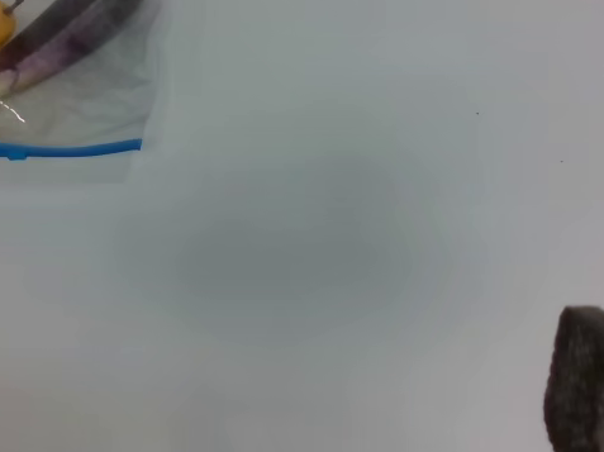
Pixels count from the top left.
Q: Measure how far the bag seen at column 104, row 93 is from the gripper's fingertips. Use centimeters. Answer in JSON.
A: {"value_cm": 44.1}
